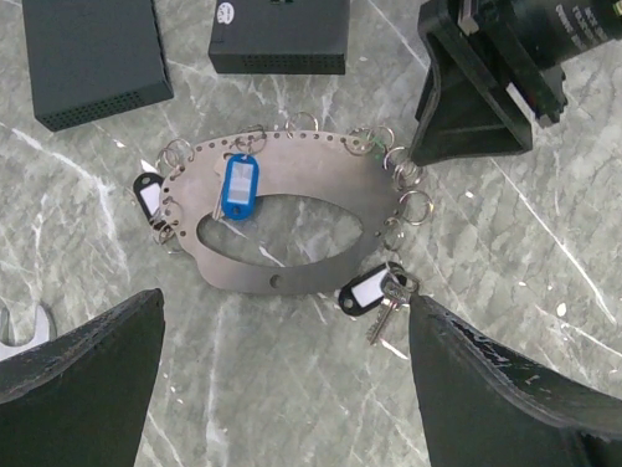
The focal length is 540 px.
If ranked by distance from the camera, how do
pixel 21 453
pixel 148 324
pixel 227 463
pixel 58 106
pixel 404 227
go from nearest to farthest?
pixel 21 453 → pixel 148 324 → pixel 227 463 → pixel 404 227 → pixel 58 106

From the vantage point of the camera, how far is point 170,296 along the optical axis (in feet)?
1.203

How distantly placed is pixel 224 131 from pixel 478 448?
0.343 metres

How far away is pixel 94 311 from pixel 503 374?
1.099 ft

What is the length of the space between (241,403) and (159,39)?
0.278 m

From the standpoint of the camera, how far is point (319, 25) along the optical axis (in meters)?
0.390

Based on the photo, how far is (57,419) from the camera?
85 millimetres

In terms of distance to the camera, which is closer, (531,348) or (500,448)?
(500,448)

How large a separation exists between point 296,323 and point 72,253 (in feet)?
0.557

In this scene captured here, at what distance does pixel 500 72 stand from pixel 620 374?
20.0 centimetres

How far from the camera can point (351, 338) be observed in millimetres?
348

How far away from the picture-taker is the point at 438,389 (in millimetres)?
114

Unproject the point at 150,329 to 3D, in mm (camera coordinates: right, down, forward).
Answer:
(-41, 25, 137)

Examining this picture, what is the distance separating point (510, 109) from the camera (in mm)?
282

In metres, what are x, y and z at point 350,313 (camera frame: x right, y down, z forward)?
(0.026, 0.052, 0.350)

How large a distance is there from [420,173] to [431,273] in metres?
0.072

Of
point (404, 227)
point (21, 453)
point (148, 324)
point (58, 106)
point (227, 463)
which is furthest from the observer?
point (58, 106)

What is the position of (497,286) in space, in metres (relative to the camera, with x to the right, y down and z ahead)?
(0.121, 0.034, 0.349)

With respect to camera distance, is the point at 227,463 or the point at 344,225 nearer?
the point at 227,463

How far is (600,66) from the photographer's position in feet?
1.270

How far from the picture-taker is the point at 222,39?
39.3 centimetres

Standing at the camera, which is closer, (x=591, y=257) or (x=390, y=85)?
(x=591, y=257)

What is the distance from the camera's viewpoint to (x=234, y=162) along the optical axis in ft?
1.244
